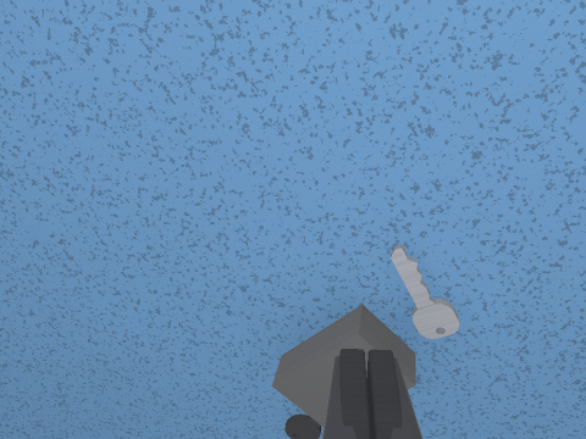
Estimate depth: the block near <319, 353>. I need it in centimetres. 20.6
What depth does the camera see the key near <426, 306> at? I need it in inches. 7.7
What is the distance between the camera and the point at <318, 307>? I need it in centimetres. 21.4
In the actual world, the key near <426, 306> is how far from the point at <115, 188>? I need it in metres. 0.140
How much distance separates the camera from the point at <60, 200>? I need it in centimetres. 21.4
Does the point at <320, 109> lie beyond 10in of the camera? no
